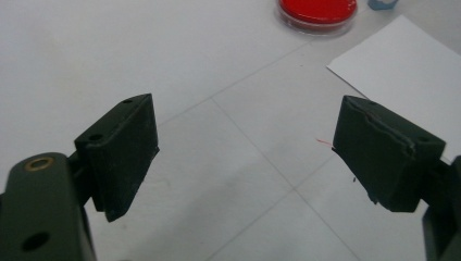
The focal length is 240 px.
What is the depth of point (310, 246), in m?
0.129
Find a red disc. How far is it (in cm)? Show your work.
Pixel: (324, 12)
Opposite edges: (285, 11), (353, 11)
Apparent size = 353 - 285 = 68 px
Actual size: about 6.6 cm
Depth = focal length * actual size / apparent size = 240 * 6.6 / 68 = 23.3 cm
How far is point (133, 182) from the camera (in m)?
0.082
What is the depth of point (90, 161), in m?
0.068
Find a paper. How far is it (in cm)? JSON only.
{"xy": [400, 67], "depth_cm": 20.1}
